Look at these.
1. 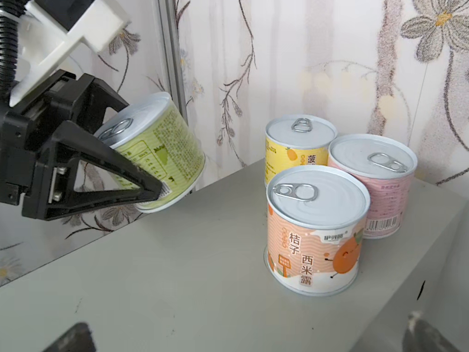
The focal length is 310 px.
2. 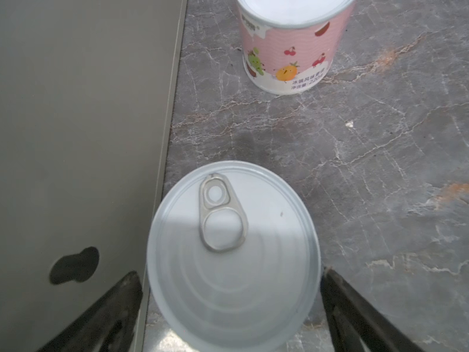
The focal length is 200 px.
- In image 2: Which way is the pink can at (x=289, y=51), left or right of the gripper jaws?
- With respect to the fingers, the pink can at (x=289, y=51) is located on the right.
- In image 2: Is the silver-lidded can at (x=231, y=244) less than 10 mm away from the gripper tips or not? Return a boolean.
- False
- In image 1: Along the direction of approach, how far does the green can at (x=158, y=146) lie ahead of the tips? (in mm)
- The approach depth from the fingertips to the green can at (x=158, y=146) is about 155 mm.
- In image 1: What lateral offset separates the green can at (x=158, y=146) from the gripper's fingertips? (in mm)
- Measured left/right from the fingertips, the green can at (x=158, y=146) sits 65 mm left.
